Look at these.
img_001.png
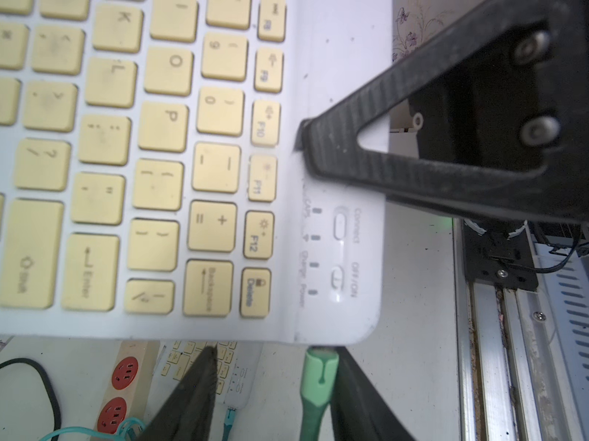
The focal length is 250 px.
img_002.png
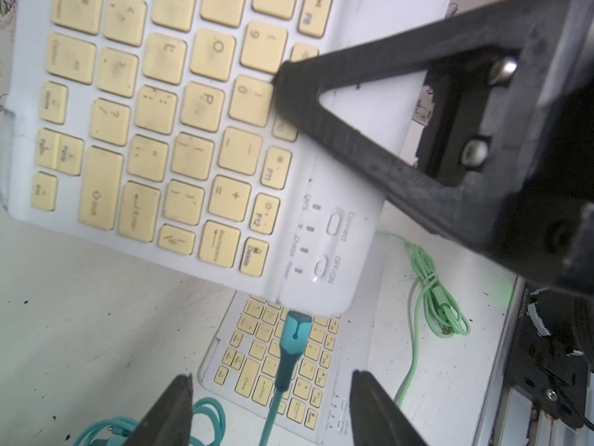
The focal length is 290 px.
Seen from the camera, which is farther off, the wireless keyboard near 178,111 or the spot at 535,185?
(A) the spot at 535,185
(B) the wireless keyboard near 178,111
(B)
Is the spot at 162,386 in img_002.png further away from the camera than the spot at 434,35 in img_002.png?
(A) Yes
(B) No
(A)
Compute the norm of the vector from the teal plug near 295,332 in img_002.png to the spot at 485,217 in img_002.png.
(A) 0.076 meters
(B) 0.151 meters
(A)
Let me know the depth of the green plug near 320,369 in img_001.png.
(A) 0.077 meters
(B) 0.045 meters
(A)
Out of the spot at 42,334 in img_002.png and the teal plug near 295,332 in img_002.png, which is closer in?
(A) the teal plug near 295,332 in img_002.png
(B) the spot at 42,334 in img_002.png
(A)
